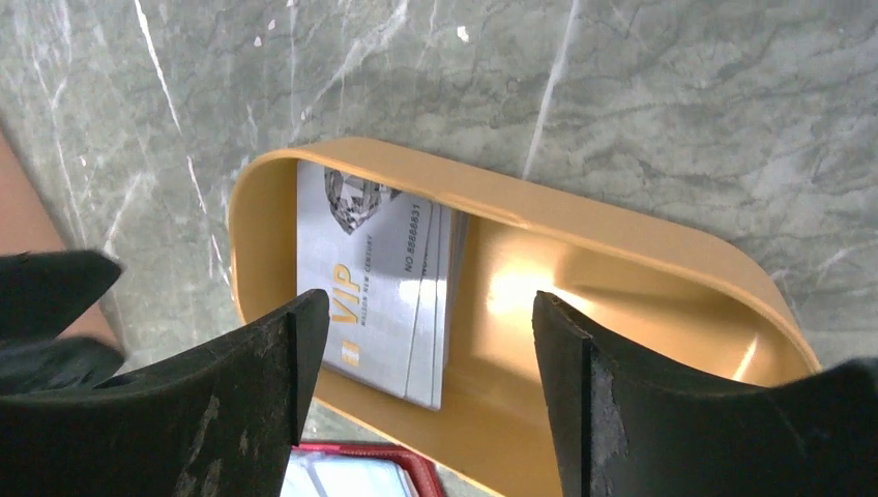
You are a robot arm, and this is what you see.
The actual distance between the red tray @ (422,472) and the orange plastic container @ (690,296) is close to 16 cm.
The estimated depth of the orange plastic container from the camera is 14 cm.
